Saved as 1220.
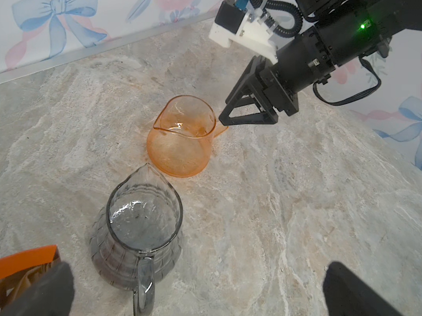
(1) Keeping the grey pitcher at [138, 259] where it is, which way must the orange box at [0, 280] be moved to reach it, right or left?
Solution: right
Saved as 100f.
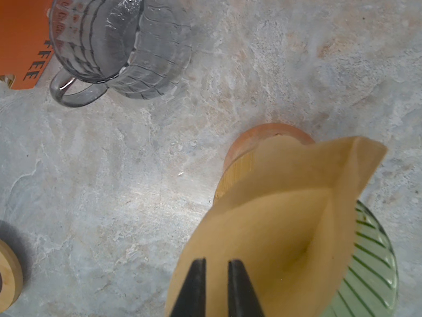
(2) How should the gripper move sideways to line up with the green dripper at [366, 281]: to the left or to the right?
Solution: right
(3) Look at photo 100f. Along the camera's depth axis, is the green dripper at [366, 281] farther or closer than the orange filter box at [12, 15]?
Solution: closer
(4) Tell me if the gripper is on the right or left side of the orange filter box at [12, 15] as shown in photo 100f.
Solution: right
